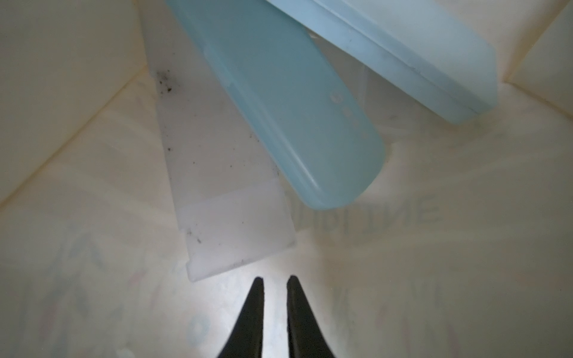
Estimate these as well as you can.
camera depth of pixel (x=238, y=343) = 0.062 m.
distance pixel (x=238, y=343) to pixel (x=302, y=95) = 0.133 m.
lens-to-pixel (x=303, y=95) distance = 0.143 m.
